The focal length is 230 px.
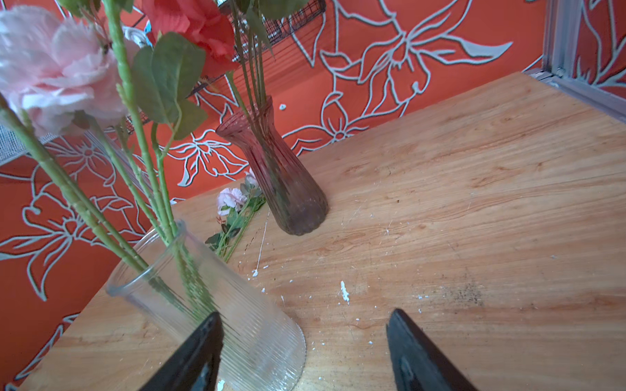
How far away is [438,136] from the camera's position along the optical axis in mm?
454

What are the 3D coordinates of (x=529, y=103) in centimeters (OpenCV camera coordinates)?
(37.4, -15.0, 40.8)

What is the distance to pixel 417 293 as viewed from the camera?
0.271 metres

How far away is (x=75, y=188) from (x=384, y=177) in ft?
1.357

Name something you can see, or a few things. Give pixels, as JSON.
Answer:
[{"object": "clear ribbed vase", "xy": [256, 333]}]

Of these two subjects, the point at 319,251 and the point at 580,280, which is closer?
the point at 580,280

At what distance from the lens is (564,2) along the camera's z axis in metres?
0.417

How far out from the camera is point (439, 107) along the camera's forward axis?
52.9cm

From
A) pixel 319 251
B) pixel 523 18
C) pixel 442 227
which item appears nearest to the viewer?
pixel 442 227

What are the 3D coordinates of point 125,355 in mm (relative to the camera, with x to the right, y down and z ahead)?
(-331, 264, 411)

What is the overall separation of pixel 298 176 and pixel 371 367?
10.16 inches

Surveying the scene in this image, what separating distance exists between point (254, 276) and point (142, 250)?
0.745 feet

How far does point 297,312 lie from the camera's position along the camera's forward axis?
0.322 m

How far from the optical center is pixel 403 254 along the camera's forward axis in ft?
1.027

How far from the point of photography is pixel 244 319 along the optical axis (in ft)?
0.719

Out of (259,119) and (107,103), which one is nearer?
(107,103)

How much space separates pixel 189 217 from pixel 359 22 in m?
0.684

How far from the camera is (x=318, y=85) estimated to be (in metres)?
0.583
